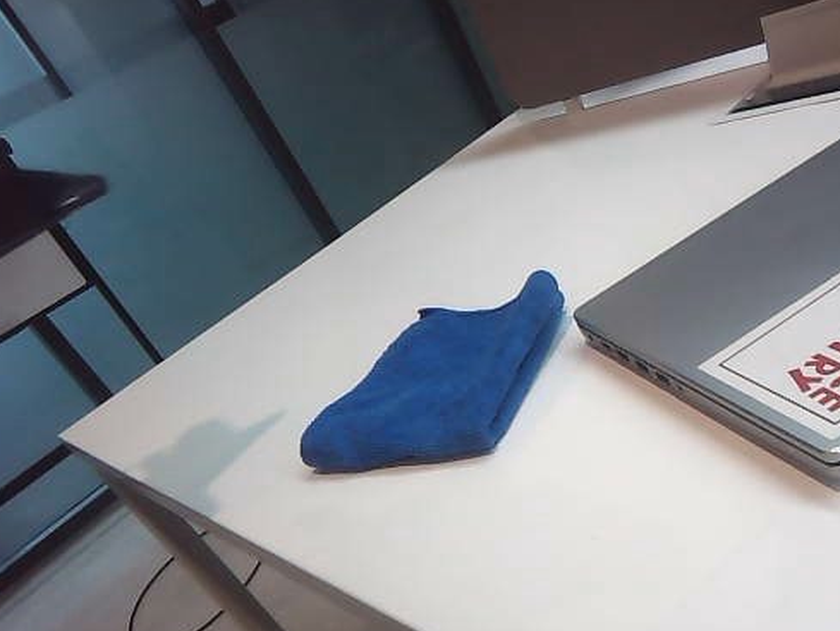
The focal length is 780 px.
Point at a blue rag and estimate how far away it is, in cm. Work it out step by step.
Position in the image: (440, 398)
Edges: (368, 468), (554, 280)
Size in the image = √((554 - 368)² + (468 - 280)²) = 264 px
Physical size ≈ 16.4 cm
Depth = focal length × physical size / size in the image = 780 × 16.4 / 264 = 48.5 cm
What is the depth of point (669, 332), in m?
0.409
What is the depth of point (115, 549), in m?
2.283
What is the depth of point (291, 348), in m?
0.738
